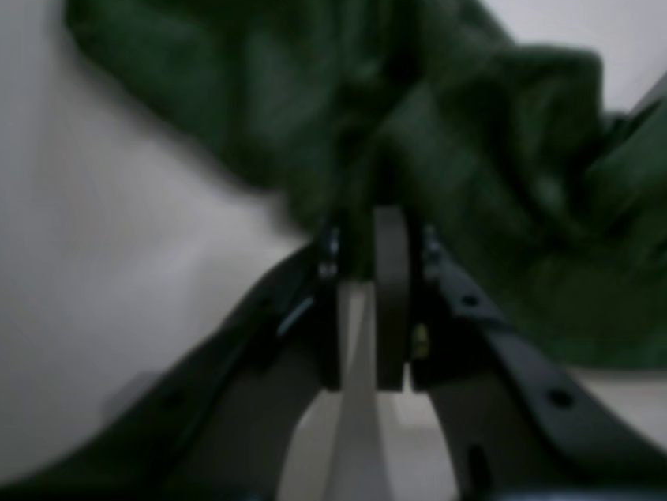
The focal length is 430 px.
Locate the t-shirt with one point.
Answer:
[491,167]

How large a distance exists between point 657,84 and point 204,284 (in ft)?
0.566

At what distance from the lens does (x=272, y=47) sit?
0.486 ft

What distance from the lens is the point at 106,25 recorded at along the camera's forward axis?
0.522ft

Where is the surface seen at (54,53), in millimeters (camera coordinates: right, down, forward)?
(-100, -71, 164)

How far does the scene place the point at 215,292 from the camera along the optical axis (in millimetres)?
151

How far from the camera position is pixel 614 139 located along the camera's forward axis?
0.423ft

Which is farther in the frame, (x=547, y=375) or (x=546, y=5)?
(x=546, y=5)

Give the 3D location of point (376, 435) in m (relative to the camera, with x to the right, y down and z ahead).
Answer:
(0.015, 0.062, 0.141)

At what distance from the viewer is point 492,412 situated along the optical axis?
6.6 centimetres

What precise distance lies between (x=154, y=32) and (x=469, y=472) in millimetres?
169

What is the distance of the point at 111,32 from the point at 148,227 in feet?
0.231

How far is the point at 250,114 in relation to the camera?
0.474 feet

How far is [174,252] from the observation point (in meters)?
0.153

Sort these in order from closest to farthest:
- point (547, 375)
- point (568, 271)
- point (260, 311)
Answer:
1. point (547, 375)
2. point (260, 311)
3. point (568, 271)

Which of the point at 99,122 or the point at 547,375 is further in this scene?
the point at 99,122

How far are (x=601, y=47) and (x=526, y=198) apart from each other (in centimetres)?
6.6

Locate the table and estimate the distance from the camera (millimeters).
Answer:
(16,246), 159 millimeters

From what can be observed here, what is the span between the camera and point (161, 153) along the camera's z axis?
6.17 inches
